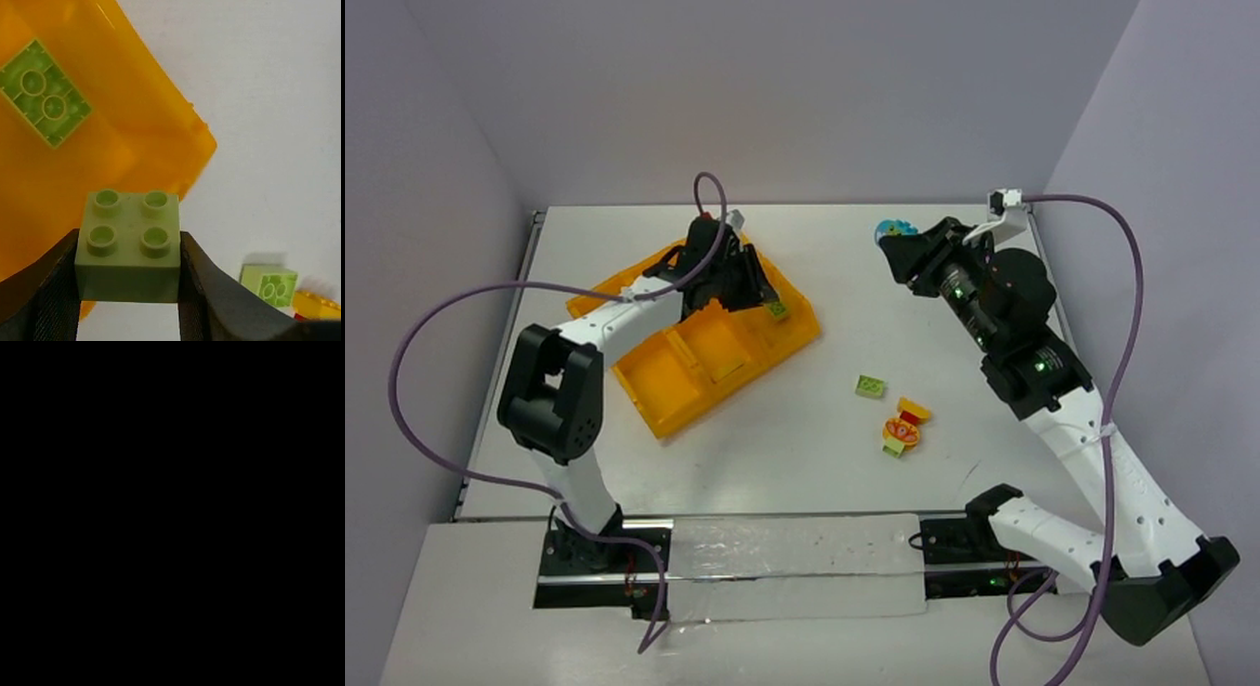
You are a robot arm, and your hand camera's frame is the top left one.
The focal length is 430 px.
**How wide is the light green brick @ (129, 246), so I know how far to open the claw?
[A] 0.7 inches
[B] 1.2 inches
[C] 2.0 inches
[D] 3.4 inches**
B

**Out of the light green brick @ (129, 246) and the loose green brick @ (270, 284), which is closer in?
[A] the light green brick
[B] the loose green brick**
A

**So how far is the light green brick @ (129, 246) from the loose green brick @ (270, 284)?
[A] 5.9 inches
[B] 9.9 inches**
B

